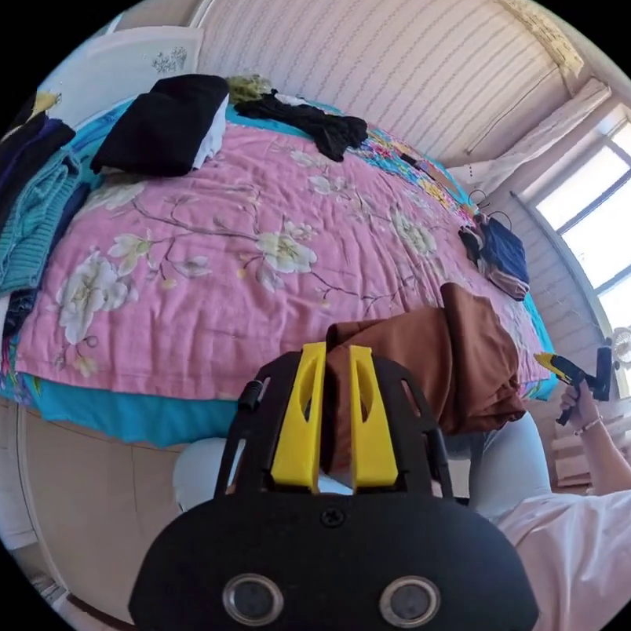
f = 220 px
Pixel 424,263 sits 0.478 meters from the camera.
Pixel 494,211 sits 1.468 meters from the camera.
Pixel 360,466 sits 0.057 meters from the camera.
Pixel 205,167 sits 0.365 meters from the camera.
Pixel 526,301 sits 0.772 meters from the camera.
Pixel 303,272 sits 0.316 meters from the camera.
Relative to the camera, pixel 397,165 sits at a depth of 0.873 meters.
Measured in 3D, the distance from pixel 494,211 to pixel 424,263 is 1.871 meters.
